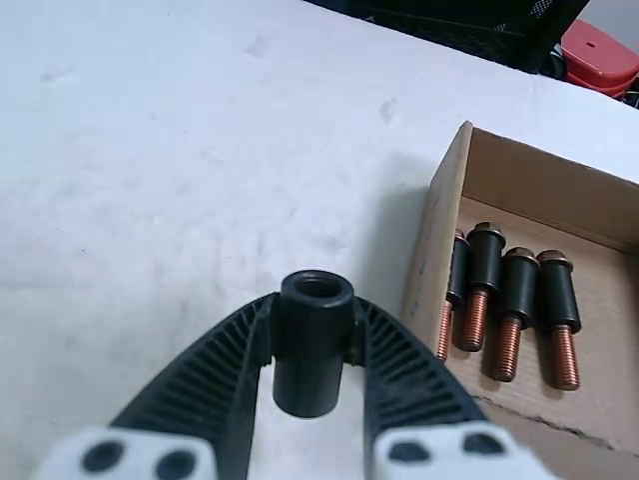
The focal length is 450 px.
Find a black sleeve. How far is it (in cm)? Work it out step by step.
Position in the image: (312, 345)
Endpoints: (308, 417), (319, 270)
Size in the image = sqrt((319 - 308)^2 + (417 - 270)^2) = 147 px
Actual size: about 4.3 cm
Depth = focal length * actual size / size in the image = 450 * 4.3 / 147 = 13.2 cm
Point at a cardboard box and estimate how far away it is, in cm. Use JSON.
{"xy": [439, 251], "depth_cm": 19.3}
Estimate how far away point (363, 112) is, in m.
0.326
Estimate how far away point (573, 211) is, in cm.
27.1
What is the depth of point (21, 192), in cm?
22.6
